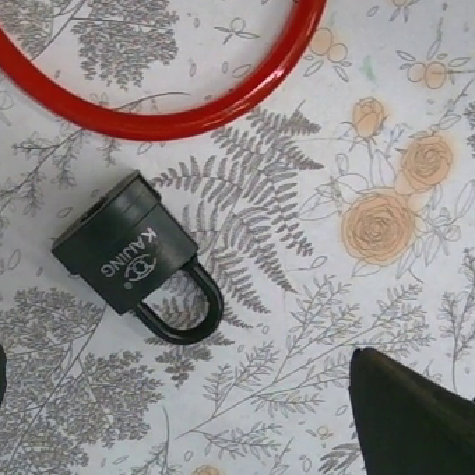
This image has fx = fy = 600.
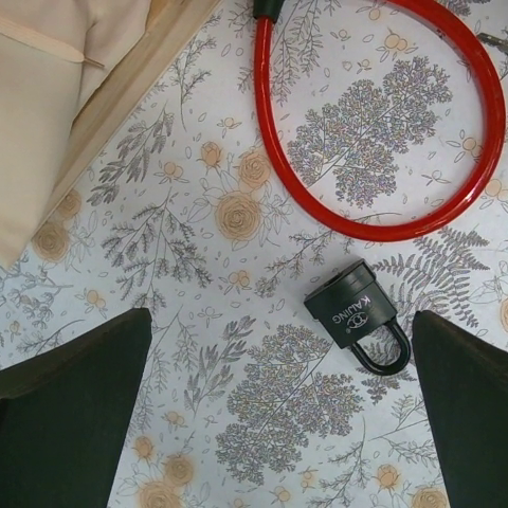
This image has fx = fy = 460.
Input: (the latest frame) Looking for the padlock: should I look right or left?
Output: right
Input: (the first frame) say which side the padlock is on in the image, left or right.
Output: left
